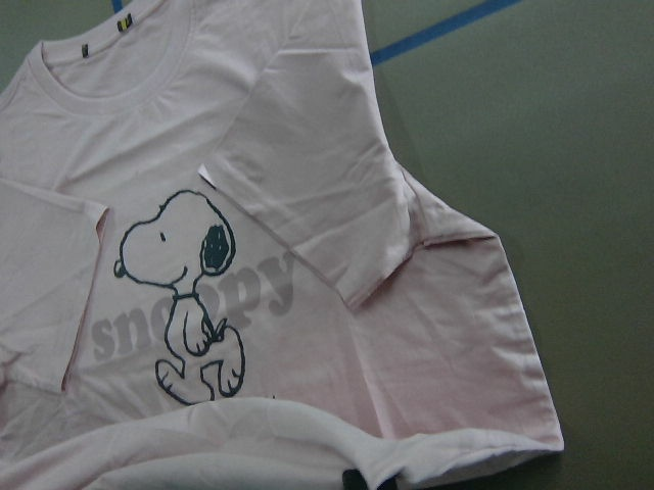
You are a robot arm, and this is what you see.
- nearer of the spot at pixel (361, 163) and the spot at pixel (142, 393): the spot at pixel (361, 163)
- the spot at pixel (503, 67) depth: 12 inches
- lens-to-spot at pixel (585, 454) distance: 11 inches
- 3D distance between the spot at pixel (142, 393) and the spot at pixel (485, 421): 11 inches
- camera range to the spot at pixel (485, 421): 12 inches
- estimated depth of the spot at pixel (384, 385): 13 inches
